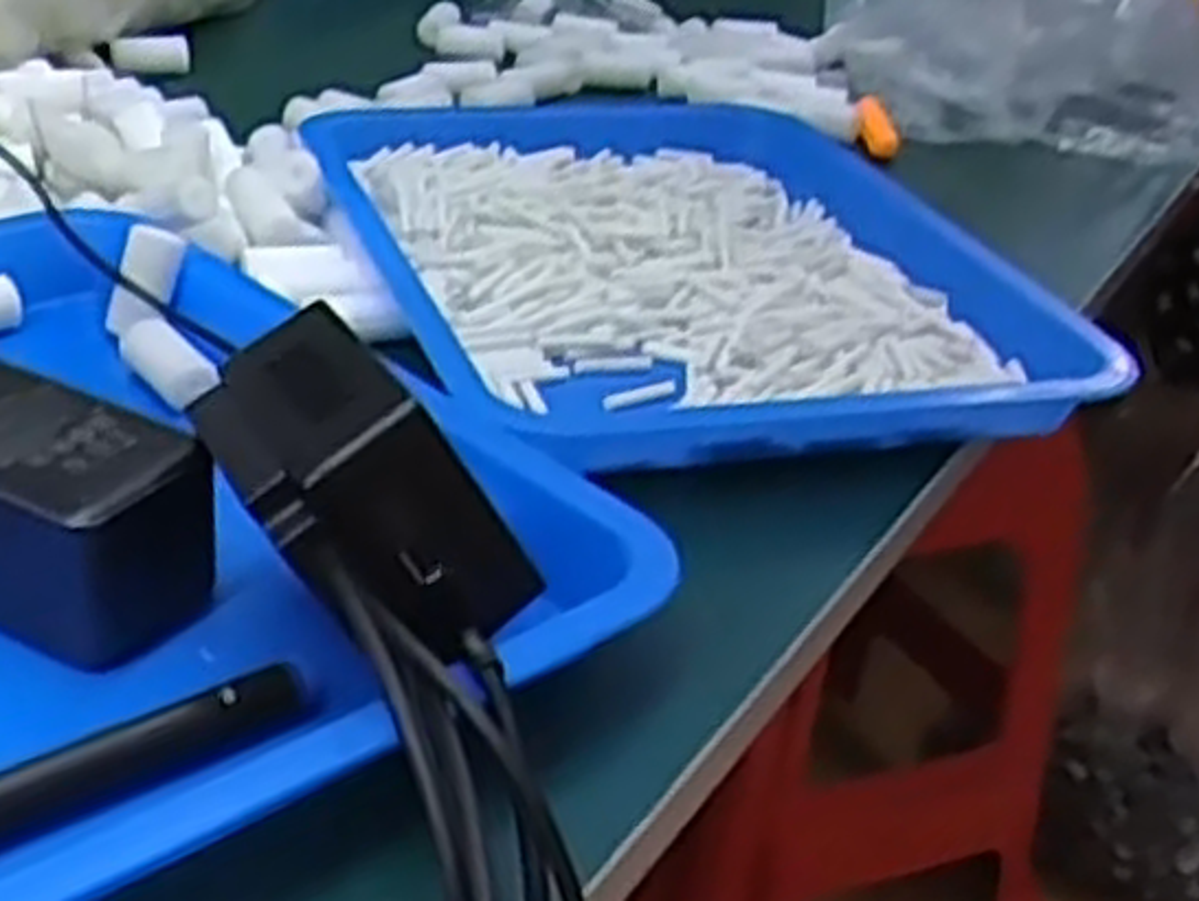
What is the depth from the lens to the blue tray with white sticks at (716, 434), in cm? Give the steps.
Opposite edges: (305, 125), (1132, 382)
True size parallel to the image plane: about 36.9 cm
Apparent size = sqrt((1132 - 305)^2 + (382 - 125)^2) = 866 px
Focal length: about 1590 px
Depth = focal length * true size / apparent size = 1590 * 36.9 / 866 = 67.7 cm
